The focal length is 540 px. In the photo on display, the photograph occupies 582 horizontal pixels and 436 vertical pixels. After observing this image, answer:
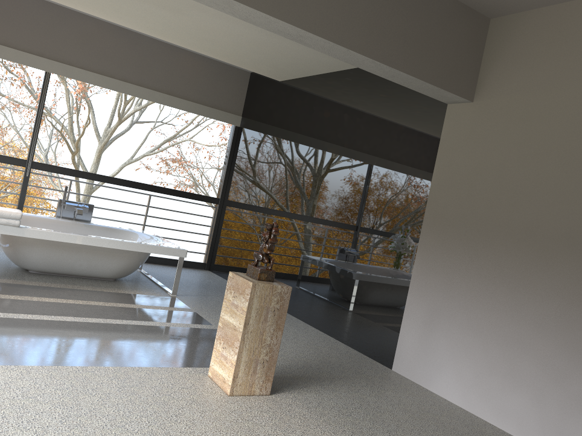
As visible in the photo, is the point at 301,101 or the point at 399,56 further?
the point at 301,101

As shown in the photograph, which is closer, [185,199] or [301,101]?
[301,101]

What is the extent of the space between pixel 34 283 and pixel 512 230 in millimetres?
4162

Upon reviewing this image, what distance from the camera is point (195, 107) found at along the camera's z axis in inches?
295

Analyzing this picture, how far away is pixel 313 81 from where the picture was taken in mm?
6377

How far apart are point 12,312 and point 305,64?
12.7 ft

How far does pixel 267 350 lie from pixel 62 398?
3.86 feet

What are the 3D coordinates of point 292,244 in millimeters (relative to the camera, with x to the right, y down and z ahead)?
(18, 306, 6183)

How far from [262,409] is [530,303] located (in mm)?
1919

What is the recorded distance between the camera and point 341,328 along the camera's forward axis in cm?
522

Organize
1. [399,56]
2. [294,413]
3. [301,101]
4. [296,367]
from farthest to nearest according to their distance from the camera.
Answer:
[301,101] > [296,367] > [399,56] > [294,413]

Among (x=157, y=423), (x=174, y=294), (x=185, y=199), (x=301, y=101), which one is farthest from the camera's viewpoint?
(x=185, y=199)

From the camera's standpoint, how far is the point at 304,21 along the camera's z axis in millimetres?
3399

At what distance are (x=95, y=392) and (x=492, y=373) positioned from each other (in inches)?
103

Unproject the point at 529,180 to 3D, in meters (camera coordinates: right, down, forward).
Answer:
(1.68, -0.26, 3.76)

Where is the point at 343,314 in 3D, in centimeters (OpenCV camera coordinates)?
(51, 94, 522)

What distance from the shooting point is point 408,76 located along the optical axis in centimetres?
396

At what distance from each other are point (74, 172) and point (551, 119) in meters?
5.54

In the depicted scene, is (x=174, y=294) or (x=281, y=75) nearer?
(x=174, y=294)

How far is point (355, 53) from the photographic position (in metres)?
3.66

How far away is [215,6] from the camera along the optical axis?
10.8ft

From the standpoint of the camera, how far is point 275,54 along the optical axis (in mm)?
5841

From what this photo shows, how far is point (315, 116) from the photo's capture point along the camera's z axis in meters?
6.22
